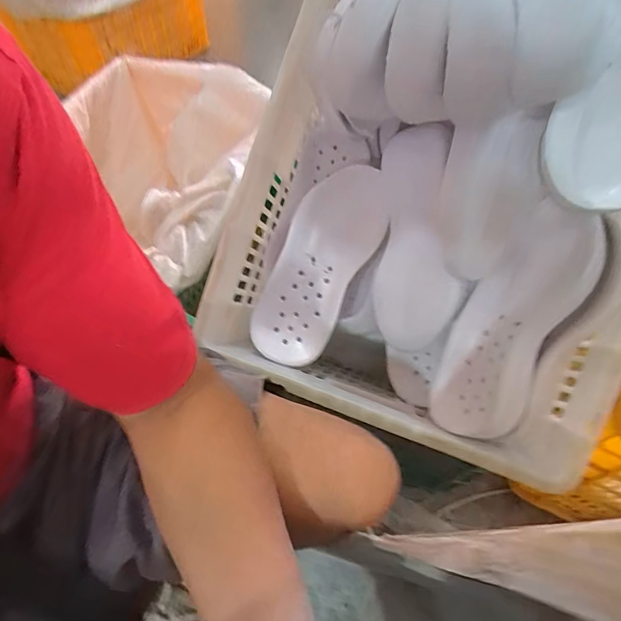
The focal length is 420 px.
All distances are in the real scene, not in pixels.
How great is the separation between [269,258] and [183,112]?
668 millimetres

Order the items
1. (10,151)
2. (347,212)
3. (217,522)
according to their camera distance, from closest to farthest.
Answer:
(10,151) → (217,522) → (347,212)

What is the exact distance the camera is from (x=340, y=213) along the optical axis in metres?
0.62

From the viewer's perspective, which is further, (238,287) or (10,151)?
(238,287)

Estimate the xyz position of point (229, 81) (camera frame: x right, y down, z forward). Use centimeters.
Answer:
(-19.3, -55.0, 100.2)

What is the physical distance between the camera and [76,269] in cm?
21.3

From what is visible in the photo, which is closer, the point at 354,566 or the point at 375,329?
the point at 354,566

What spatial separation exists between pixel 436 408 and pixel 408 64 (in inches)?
16.34

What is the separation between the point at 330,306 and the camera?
59.0 centimetres

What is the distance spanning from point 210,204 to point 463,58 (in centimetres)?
54.4

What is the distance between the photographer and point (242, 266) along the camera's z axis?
1.923ft

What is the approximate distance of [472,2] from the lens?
0.47 metres

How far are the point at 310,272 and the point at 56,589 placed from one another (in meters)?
0.43

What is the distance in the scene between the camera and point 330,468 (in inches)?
13.56

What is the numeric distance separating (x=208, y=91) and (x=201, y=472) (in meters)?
1.00

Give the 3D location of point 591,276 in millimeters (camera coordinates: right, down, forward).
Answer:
(303, -37, 450)

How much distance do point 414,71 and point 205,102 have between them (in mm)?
733

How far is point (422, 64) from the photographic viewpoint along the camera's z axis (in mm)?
452

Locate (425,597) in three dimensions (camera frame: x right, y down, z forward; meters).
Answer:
(0.139, 0.348, 0.505)

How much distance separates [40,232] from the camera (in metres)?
0.19

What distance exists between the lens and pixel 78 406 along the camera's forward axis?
0.37 meters

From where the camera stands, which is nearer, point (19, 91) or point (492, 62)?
point (19, 91)

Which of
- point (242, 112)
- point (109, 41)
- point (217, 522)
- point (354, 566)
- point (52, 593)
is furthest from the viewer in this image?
point (109, 41)
